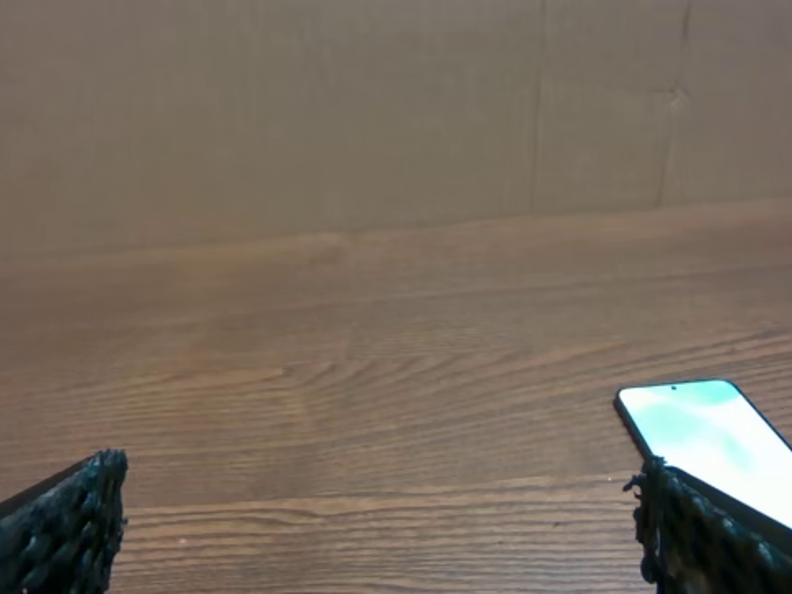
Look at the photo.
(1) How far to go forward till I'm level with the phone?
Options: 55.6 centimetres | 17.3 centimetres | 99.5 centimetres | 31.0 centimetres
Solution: 17.3 centimetres
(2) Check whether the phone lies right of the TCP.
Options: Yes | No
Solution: Yes
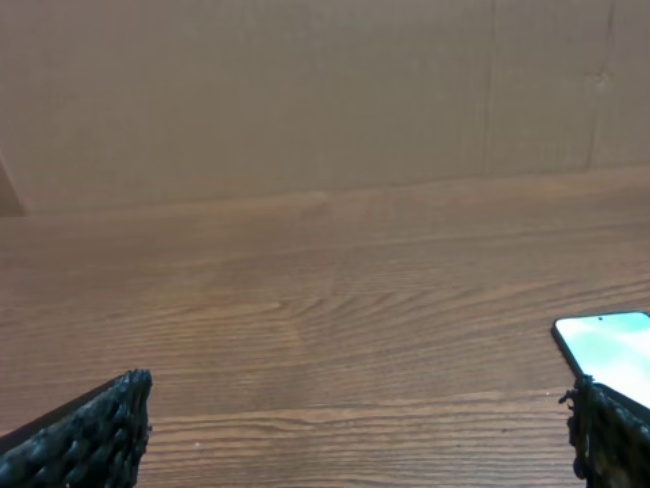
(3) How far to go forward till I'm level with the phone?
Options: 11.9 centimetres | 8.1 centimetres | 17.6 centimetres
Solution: 17.6 centimetres
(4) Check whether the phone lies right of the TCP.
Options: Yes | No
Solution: Yes
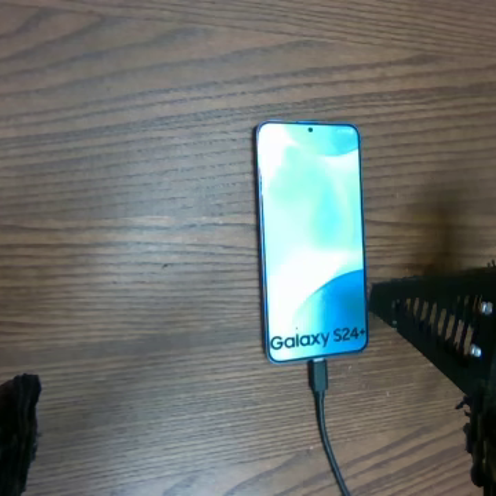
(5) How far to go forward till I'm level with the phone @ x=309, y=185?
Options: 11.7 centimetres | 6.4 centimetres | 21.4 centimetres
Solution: 21.4 centimetres
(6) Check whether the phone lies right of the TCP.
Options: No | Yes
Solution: Yes
